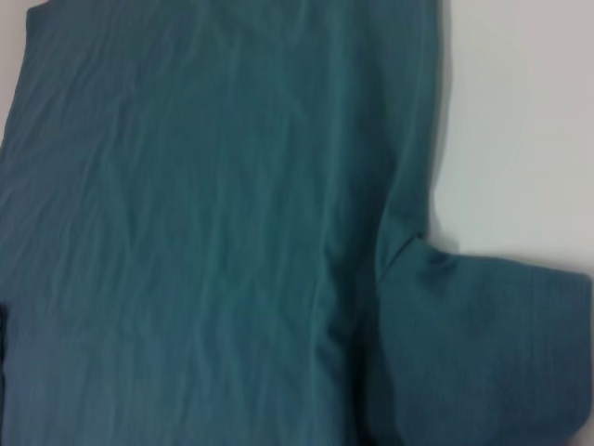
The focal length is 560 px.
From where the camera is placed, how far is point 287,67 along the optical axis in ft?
1.192

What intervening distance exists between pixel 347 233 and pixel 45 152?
39.4cm

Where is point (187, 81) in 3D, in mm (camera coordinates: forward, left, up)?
(435, 89, 111)

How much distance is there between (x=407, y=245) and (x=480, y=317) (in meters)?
0.046

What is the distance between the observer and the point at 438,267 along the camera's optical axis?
0.800 ft

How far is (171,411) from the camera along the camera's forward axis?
31.5cm

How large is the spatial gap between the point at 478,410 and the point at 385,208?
3.83 inches

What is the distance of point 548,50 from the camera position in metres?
0.251

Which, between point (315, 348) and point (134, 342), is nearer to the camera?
point (315, 348)

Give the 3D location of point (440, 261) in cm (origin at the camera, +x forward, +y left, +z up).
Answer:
(24.4, -6.0, -1.6)

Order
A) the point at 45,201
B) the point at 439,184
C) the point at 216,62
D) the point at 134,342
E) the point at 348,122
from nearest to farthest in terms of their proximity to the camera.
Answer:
1. the point at 439,184
2. the point at 348,122
3. the point at 134,342
4. the point at 216,62
5. the point at 45,201

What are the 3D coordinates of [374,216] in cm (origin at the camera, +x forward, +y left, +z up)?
(27.3, -3.5, 0.4)

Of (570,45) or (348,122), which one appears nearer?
(570,45)

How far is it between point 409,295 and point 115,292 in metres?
0.227

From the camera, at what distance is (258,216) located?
32.8 cm

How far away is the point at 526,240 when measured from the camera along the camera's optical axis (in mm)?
227

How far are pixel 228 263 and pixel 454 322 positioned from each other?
14.5 cm

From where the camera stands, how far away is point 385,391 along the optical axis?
0.240 m

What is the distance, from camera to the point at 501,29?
27.1cm

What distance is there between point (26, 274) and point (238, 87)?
0.251 m

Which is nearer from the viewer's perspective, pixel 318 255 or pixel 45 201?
pixel 318 255

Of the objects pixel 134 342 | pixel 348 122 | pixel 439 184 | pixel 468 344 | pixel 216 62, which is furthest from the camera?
pixel 216 62

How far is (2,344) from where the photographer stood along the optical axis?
46.2 centimetres
